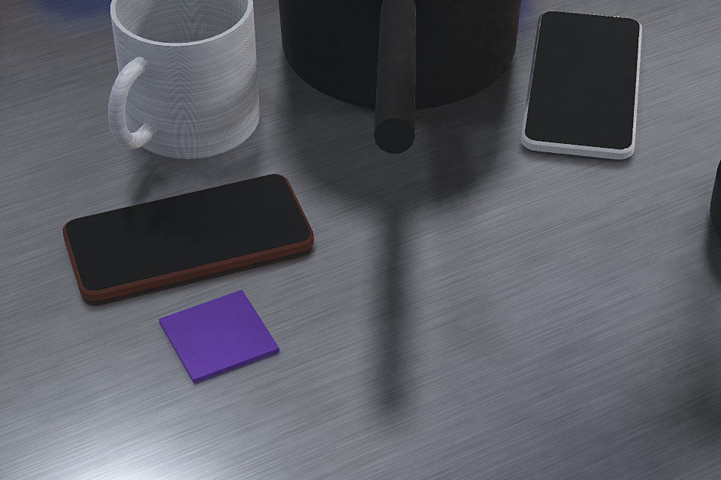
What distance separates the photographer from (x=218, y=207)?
0.94 metres

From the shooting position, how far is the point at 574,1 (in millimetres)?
1111

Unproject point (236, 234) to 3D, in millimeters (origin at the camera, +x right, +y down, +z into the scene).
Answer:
(-75, -3, 920)

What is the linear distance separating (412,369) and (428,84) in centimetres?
23.4

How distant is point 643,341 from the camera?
866 millimetres

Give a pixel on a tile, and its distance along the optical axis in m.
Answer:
(218, 336), 0.866 m

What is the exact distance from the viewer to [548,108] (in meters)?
1.01

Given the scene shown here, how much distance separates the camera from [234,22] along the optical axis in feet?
3.29

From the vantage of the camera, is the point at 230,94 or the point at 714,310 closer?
the point at 714,310

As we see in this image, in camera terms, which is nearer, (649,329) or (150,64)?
(649,329)

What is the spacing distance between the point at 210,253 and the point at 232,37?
0.444ft

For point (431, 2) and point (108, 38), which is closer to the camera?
point (431, 2)

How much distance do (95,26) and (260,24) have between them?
11.7 cm

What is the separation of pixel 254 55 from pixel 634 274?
27.7cm

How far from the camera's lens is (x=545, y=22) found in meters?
1.08

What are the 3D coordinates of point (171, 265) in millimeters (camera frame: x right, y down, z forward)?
(-111, 15, 901)

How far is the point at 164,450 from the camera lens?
31.91 inches

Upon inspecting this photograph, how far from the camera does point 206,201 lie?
942 millimetres
